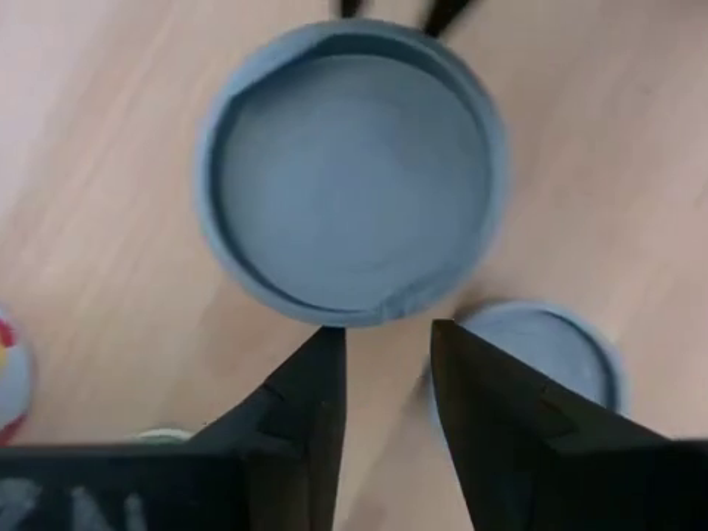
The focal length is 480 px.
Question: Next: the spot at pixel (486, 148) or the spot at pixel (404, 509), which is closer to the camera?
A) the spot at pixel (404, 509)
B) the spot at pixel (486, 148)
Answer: B

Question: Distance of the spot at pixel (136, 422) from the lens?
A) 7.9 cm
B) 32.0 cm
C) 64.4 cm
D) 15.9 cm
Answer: D

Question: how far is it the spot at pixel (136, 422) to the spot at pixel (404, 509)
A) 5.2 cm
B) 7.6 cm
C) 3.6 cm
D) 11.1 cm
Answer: D

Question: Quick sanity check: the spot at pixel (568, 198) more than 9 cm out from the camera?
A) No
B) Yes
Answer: B

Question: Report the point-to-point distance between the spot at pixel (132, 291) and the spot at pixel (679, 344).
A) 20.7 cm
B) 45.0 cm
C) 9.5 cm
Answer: A

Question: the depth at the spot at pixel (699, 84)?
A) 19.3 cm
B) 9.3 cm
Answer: A

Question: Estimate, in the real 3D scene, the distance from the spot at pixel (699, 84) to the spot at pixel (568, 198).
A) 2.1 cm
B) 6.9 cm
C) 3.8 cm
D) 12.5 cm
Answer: B

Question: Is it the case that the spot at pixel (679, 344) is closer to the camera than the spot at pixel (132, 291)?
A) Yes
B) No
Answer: B

